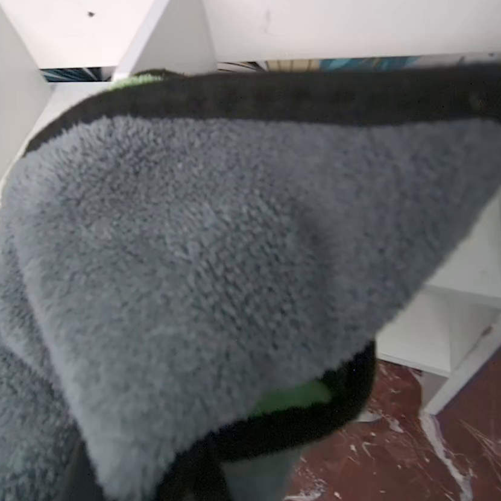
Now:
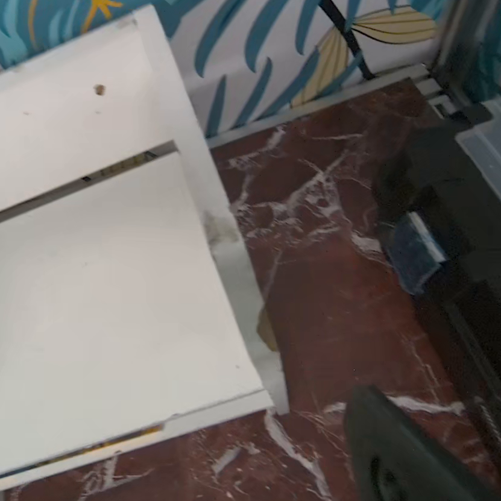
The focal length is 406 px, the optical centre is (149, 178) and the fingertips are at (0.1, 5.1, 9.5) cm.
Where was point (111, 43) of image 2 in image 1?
out of view
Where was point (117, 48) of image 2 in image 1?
out of view
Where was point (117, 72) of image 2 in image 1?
out of view
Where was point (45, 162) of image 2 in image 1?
[360, 23]
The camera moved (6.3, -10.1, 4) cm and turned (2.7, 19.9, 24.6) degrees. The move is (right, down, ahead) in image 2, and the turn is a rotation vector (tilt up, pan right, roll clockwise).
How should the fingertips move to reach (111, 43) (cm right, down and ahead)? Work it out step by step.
In image 1: out of view, so can't triangulate
Estimated depth: about 19.6 cm
Right of the camera: about -1.8 cm
Down from the camera: about -6.0 cm
From the fingertips = (right, down, depth) - fingertips = (-1.8, -6.0, 19.6) - (0.1, 5.1, 9.5) = (-1.9, -11.1, 10.1) cm
Between the fingers? no
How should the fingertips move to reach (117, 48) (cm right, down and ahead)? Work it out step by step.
In image 1: out of view, so can't triangulate
Estimated depth: about 19.9 cm
Right of the camera: about -1.6 cm
Down from the camera: about -5.9 cm
From the fingertips = (right, down, depth) - fingertips = (-1.6, -5.9, 19.9) - (0.1, 5.1, 9.5) = (-1.7, -11.0, 10.4) cm
Between the fingers? no
